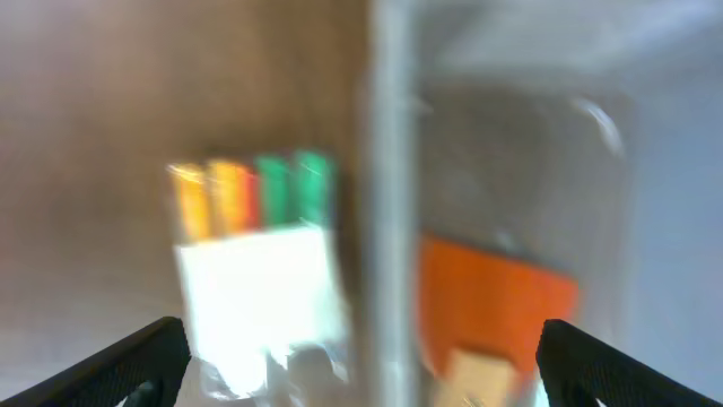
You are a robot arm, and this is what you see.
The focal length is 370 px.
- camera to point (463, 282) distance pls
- Estimated at 20.7 cm.
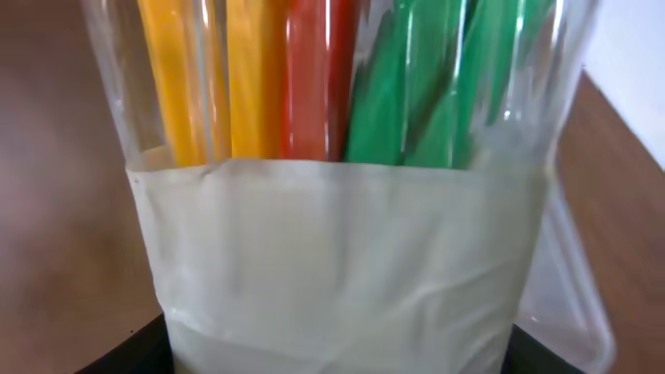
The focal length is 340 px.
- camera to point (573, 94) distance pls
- Estimated at 35.9 cm.
